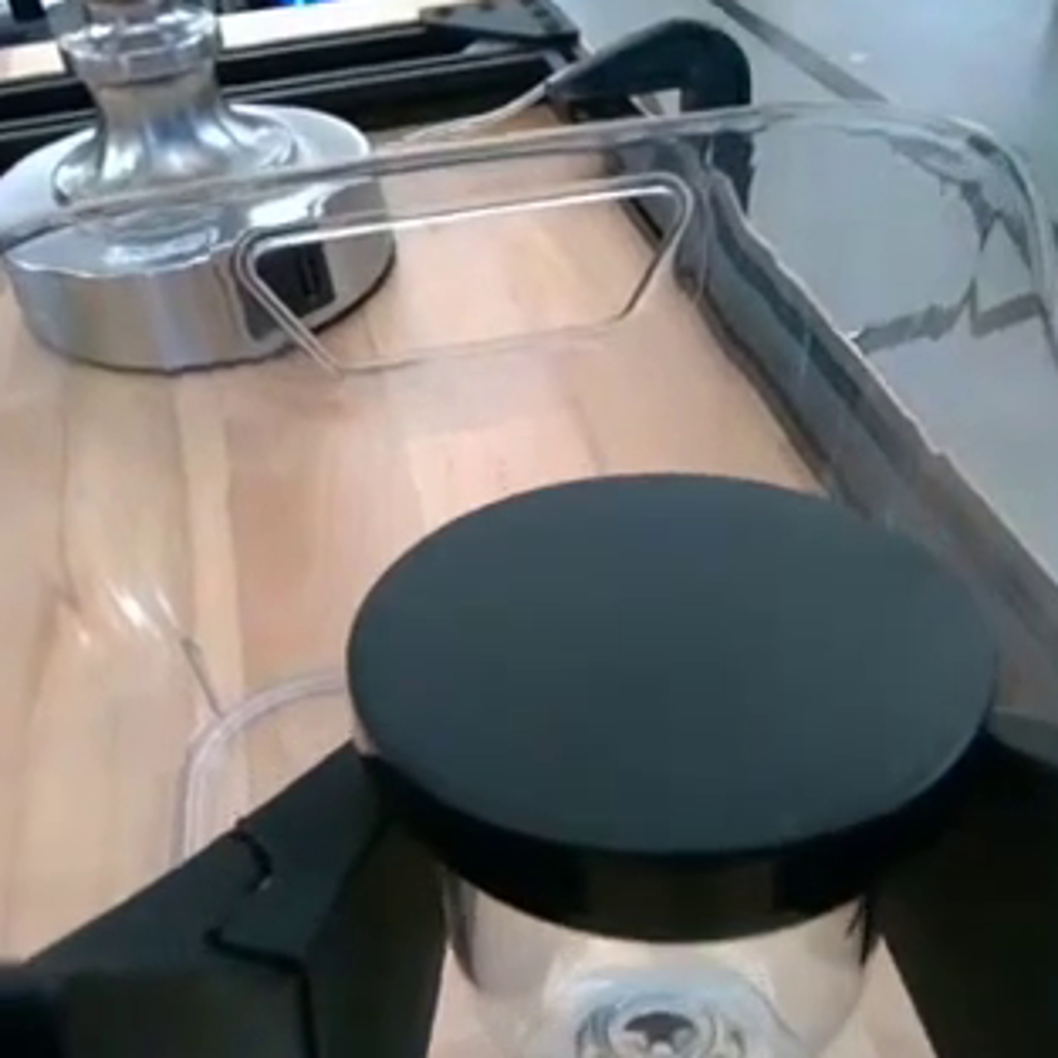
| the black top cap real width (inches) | 1.8 |
